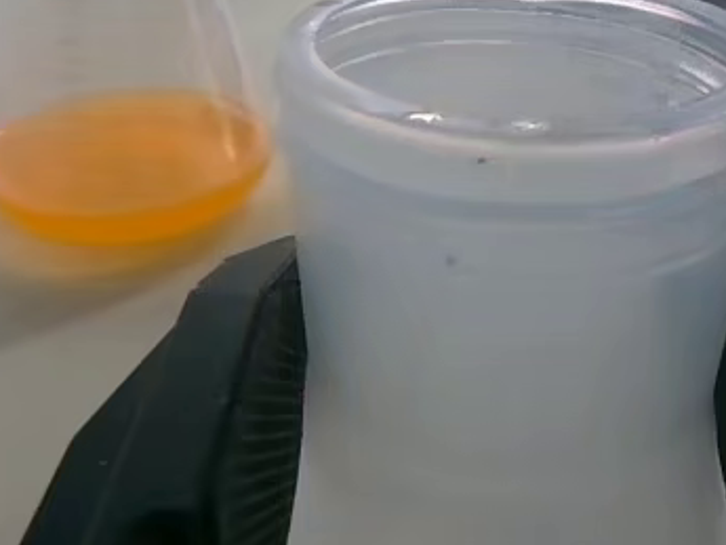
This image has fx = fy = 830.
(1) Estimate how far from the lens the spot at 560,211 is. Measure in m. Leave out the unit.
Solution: 0.066
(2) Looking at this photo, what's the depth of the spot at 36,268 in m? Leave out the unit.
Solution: 0.271
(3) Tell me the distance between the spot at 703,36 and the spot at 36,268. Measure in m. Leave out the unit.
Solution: 0.233
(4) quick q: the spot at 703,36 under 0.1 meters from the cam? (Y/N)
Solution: Y.
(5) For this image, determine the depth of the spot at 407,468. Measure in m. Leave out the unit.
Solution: 0.087
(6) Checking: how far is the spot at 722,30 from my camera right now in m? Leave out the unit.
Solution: 0.083
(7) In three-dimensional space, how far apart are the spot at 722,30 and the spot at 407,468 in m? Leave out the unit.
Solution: 0.057
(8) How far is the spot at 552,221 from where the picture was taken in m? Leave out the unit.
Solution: 0.067
